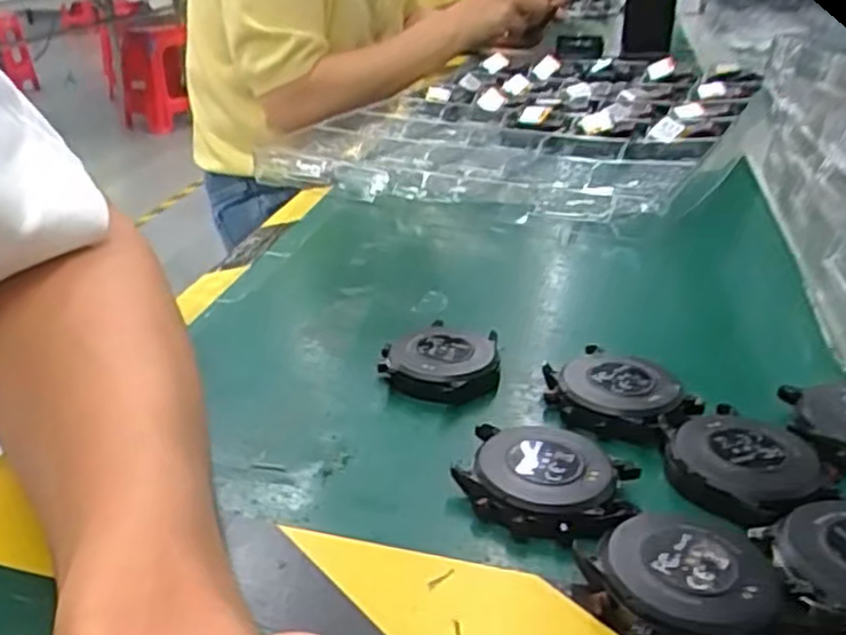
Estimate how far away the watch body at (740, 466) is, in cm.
24.4
